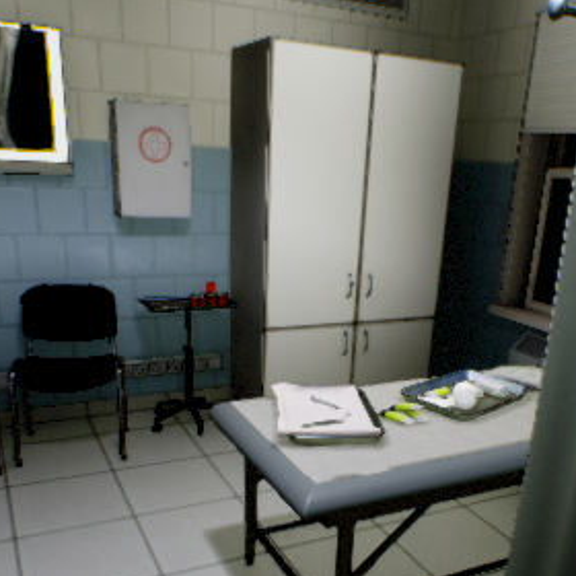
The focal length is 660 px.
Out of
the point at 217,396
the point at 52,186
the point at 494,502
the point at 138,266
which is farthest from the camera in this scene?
the point at 217,396

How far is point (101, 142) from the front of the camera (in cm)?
387

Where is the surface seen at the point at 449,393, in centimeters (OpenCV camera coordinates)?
(63, 43, 251)

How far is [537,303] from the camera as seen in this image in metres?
4.12

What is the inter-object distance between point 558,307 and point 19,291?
10.0 ft

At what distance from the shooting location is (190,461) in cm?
349

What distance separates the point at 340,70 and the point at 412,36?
1073 millimetres

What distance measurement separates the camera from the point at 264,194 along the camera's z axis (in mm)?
3707

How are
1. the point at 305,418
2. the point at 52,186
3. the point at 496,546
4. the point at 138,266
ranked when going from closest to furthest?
1. the point at 305,418
2. the point at 496,546
3. the point at 52,186
4. the point at 138,266

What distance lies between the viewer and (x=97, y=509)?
297cm

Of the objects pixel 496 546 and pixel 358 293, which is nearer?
pixel 496 546

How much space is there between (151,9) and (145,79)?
0.34 meters

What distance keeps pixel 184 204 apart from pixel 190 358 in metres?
0.88

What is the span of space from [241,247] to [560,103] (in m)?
1.95

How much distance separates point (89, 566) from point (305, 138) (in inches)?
94.5

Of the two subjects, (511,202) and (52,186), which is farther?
(511,202)

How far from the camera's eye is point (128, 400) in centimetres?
414

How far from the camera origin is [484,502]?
3120 mm

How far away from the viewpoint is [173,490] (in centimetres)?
316

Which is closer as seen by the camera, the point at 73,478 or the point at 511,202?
the point at 73,478

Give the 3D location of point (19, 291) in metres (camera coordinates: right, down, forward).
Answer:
(-1.49, 0.06, 3.80)

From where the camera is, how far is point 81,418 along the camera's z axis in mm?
4036

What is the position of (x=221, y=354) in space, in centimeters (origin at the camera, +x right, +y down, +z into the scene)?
(-43, 47, 432)
